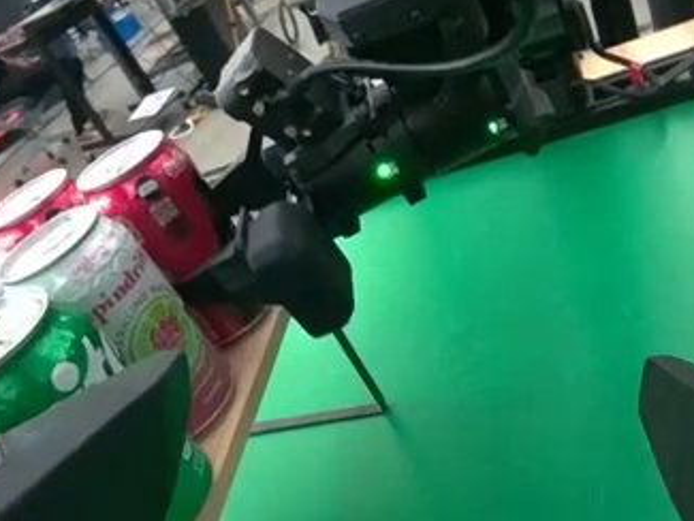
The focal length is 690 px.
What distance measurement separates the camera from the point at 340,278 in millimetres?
334

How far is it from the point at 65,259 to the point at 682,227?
1.495 ft

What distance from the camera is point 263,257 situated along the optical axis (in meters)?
0.310

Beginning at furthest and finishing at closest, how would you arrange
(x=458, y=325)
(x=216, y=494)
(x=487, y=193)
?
(x=487, y=193) > (x=458, y=325) > (x=216, y=494)

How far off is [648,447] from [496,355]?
5.39 inches

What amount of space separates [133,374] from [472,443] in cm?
40.7

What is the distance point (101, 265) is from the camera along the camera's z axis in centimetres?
31.1

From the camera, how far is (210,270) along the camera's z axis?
37.7 centimetres

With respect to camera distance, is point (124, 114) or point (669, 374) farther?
point (124, 114)

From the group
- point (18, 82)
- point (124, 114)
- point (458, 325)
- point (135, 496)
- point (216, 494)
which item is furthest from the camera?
point (124, 114)

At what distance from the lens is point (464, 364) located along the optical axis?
1.744ft

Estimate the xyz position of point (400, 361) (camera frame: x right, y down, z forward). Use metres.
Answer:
(0.043, 0.083, 0.564)

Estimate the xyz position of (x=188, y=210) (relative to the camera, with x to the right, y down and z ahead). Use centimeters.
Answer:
(-8.5, -2.7, 37.3)

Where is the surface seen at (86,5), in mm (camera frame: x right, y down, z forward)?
(-1484, -1453, 3937)

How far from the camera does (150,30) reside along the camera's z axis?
4.910 metres

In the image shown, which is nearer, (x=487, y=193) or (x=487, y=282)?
(x=487, y=282)

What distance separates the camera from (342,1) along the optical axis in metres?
0.291

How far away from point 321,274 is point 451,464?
0.692 feet

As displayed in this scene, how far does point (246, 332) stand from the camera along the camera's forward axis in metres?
0.415

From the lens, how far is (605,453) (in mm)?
418

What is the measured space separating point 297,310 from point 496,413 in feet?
0.710

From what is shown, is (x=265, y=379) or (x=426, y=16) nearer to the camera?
(x=426, y=16)

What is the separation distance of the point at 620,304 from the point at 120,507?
483 millimetres
